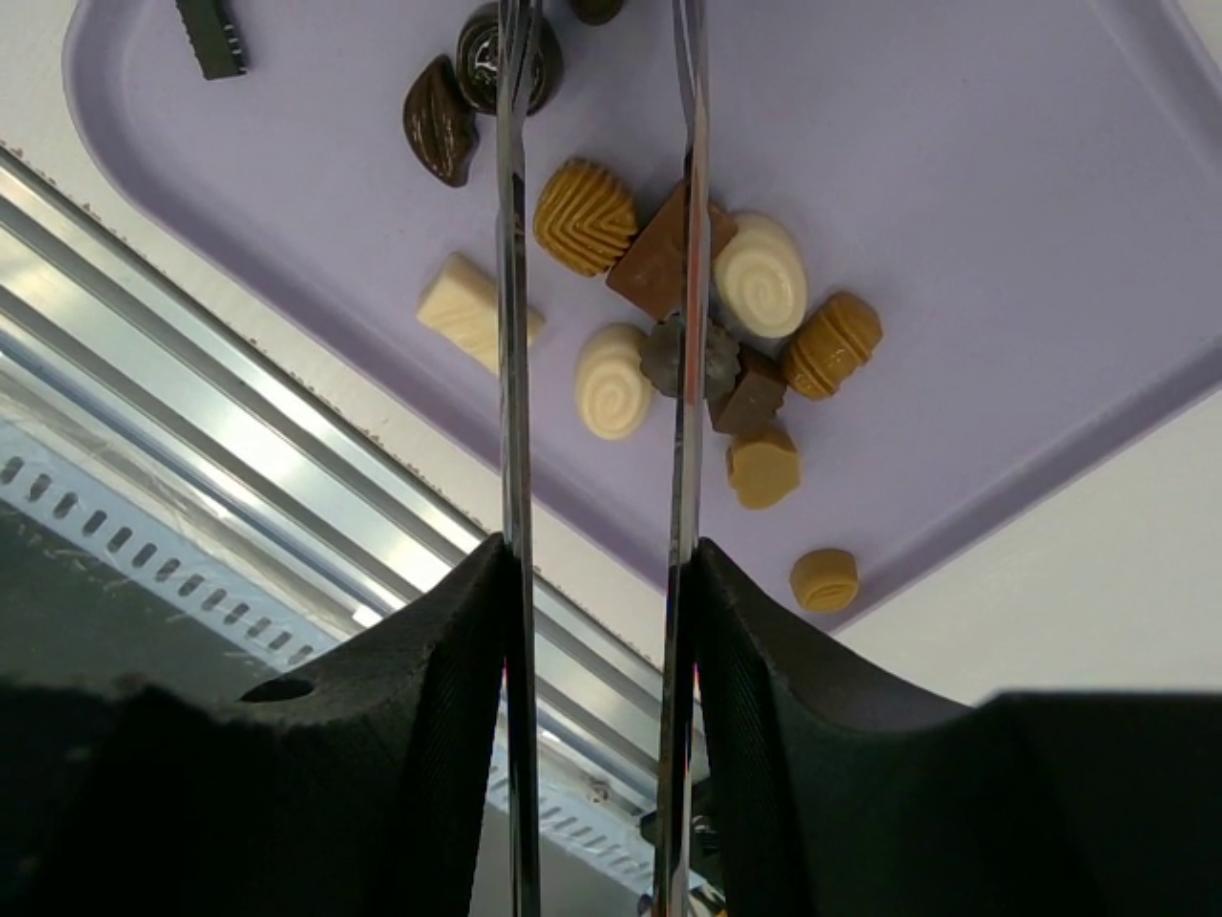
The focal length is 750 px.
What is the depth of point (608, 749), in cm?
36.0
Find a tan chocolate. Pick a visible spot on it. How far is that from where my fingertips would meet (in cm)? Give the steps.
Where the fingertips would meet: pixel (599, 548), depth: about 14.9 cm
Tan chocolate: pixel (760, 463), depth: about 24.6 cm
Ahead = object depth - fingertip depth = 24.6 - 14.9 = 9.7 cm
Right of the fingertips: about 5.1 cm
Down from the fingertips: about -1.6 cm
Distance = sqrt(ahead^2 + right^2 + down^2) = sqrt(9.7^2 + 5.1^2 + (-1.6)^2) = 11.1 cm
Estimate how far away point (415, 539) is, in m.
0.295
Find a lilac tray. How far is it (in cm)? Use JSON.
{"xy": [995, 167], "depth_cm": 20.7}
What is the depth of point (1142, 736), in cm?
3.3
